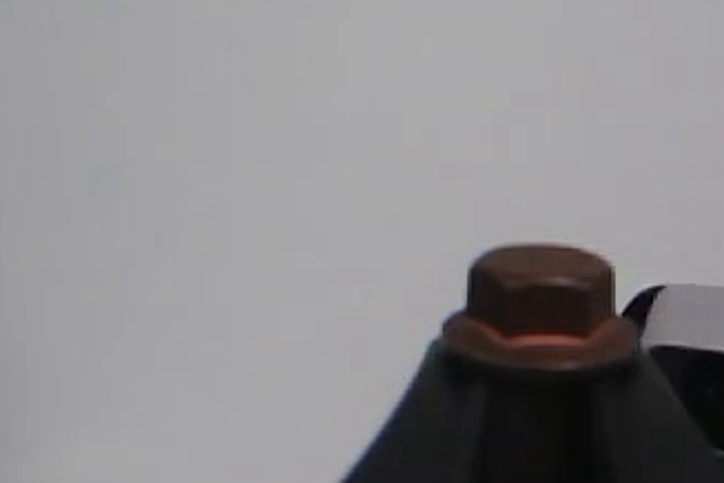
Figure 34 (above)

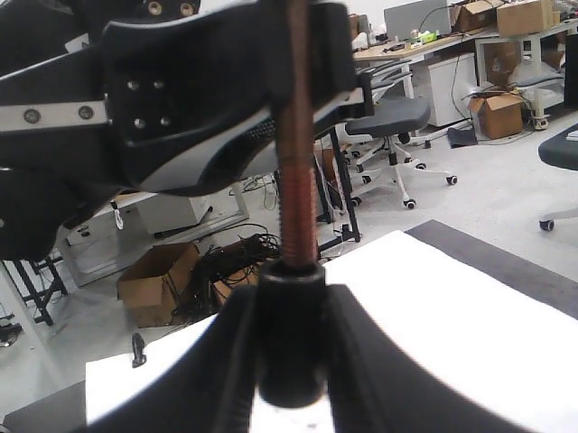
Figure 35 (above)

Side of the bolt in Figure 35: left.
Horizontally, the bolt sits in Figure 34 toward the right.
